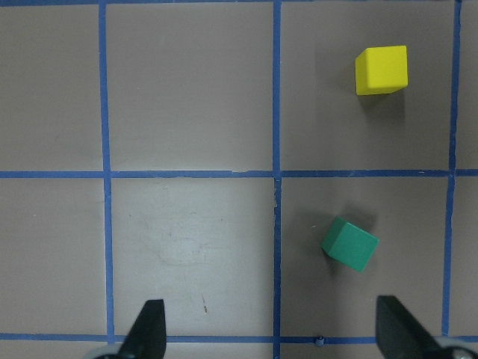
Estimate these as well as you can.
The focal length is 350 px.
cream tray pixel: Not in the image
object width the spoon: Not visible
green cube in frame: Yes
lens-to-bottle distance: Not in view
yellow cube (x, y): (381, 69)
